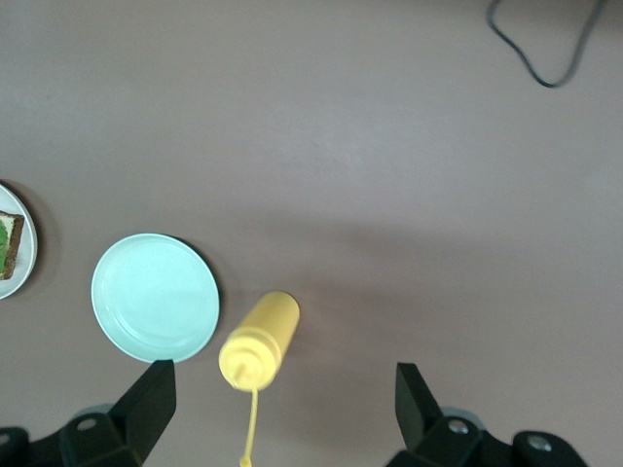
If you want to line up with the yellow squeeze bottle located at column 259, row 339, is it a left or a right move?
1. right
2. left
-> 2
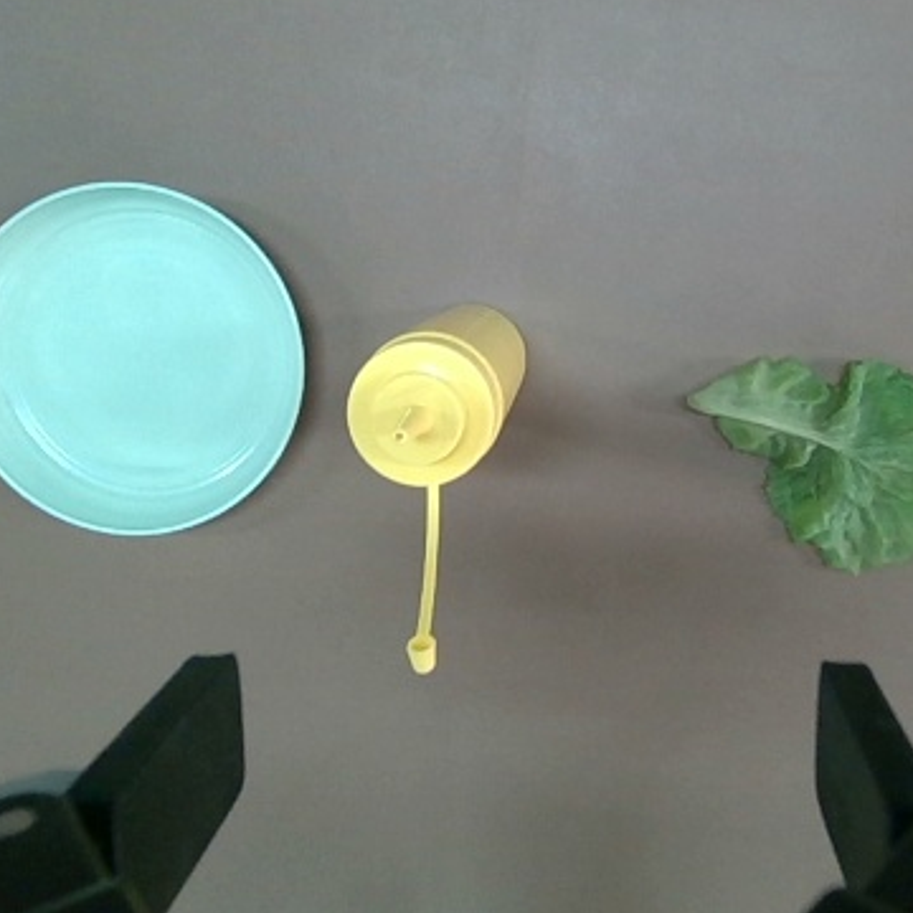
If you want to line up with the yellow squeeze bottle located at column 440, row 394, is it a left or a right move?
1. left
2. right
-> 1
